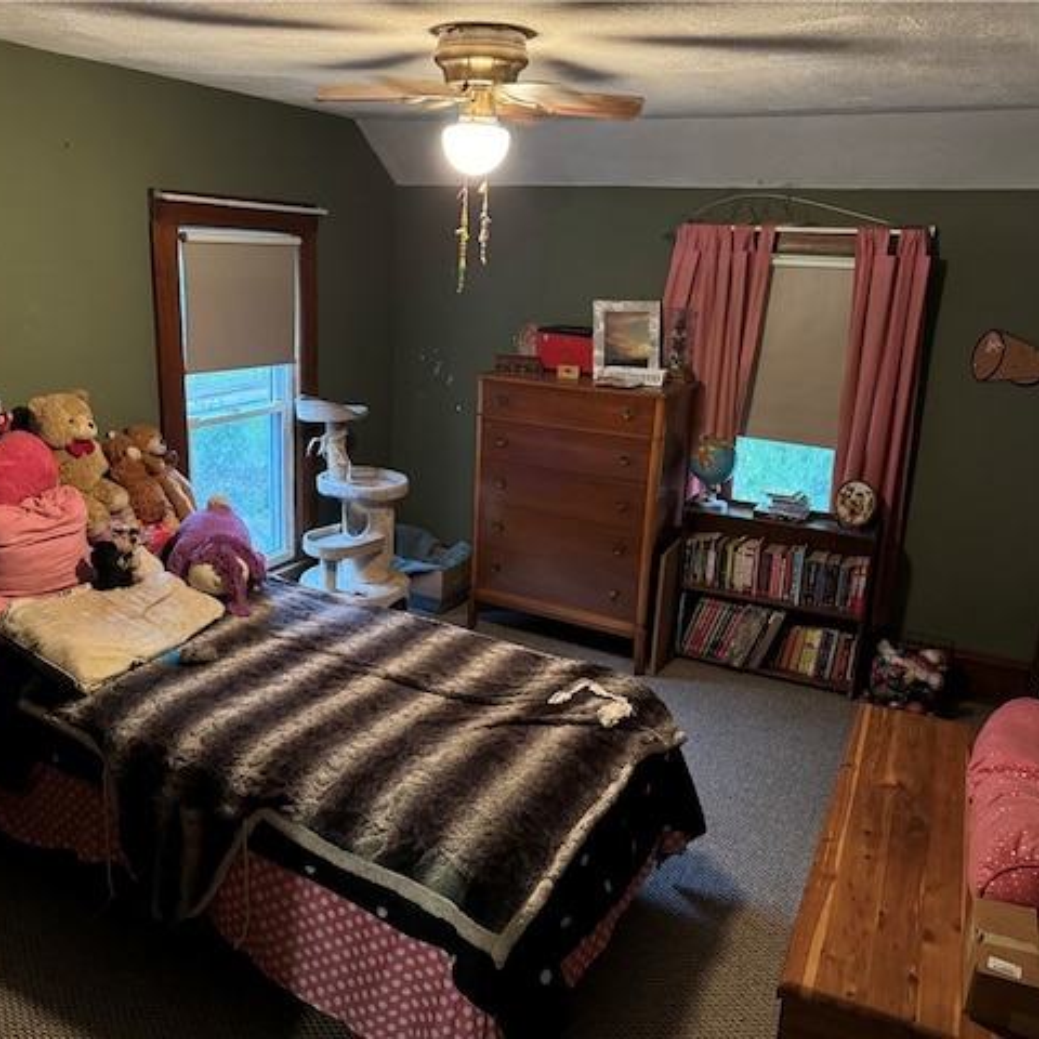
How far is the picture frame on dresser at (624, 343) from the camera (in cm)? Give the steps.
Edge pixels: (628, 300), (628, 386)
Real span: about 33.9 cm
Apparent span = 386 - 300 = 86 px
Focal length: about 980 px
Distance = focal length * real span / apparent span = 980 * 33.9 / 86 = 386.3 cm
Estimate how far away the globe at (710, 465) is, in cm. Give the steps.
Edge pixels: (713, 437), (713, 495)
Real span: about 23.2 cm
Apparent span = 495 - 437 = 58 px
Distance = focal length * real span / apparent span = 980 * 23.2 / 58 = 392.0 cm
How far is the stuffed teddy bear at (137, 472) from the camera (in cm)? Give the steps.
Edge pixels: (109, 433), (161, 523)
Real span: about 33.6 cm
Apparent span = sqrt((161 - 109)^2 + (523 - 433)^2) = 104 px
Distance = focal length * real span / apparent span = 980 * 33.6 / 104 = 316.6 cm
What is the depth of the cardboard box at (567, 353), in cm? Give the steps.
Edge pixels: (536, 350), (593, 350)
Real span: about 22.9 cm
Apparent span = 593 - 536 = 57 px
Distance = focal length * real span / apparent span = 980 * 22.9 / 57 = 393.7 cm
